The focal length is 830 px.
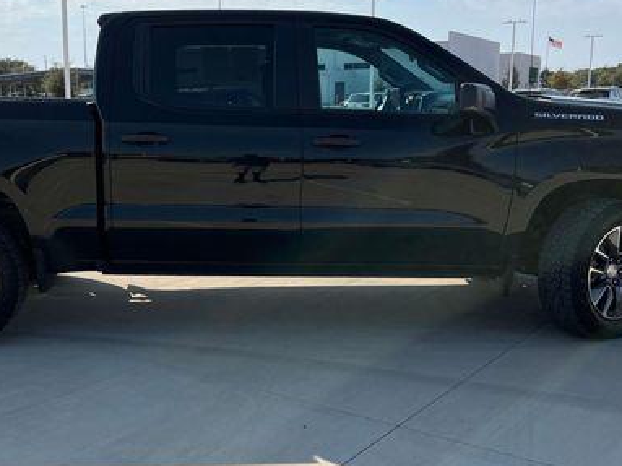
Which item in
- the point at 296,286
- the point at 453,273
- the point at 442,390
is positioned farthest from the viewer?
the point at 296,286

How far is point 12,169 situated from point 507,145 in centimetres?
299

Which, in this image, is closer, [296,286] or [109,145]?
[109,145]

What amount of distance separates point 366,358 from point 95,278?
309cm

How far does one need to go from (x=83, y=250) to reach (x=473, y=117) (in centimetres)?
251

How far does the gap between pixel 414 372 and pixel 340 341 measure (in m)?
0.69

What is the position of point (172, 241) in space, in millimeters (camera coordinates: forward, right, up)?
(5043, -848, -49)

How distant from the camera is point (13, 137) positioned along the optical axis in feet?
15.8

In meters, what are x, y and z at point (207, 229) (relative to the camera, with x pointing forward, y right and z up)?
(5.02, -0.63, 0.02)

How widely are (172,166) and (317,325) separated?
60.6 inches

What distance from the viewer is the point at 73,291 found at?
6.61m

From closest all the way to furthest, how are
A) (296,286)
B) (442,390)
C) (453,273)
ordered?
(442,390) < (453,273) < (296,286)

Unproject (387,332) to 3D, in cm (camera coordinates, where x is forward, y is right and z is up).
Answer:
(554, 50, -66)

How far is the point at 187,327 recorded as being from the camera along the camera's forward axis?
219 inches

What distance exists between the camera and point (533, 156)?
5.18 m

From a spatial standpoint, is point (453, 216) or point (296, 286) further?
point (296, 286)

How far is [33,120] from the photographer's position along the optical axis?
4.83 m

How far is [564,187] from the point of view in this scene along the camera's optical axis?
5372 mm

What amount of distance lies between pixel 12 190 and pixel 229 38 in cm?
161

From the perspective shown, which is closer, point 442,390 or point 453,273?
point 442,390

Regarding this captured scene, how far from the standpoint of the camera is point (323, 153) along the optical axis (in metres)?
4.98

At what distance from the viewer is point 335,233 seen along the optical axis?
5.08 meters

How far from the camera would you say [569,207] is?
5434 mm
